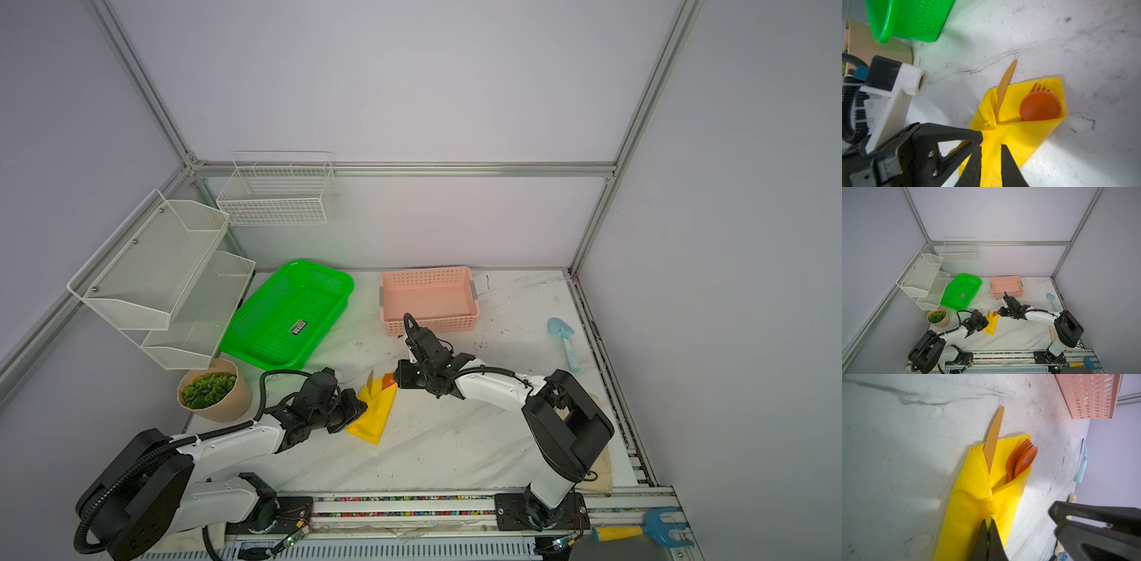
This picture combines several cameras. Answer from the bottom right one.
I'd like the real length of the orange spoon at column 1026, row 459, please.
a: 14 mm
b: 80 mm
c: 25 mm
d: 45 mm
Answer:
d: 45 mm
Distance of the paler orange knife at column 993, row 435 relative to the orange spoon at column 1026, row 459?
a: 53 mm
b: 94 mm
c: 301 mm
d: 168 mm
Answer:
a: 53 mm
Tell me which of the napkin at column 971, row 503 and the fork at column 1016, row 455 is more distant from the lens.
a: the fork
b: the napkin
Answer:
a: the fork
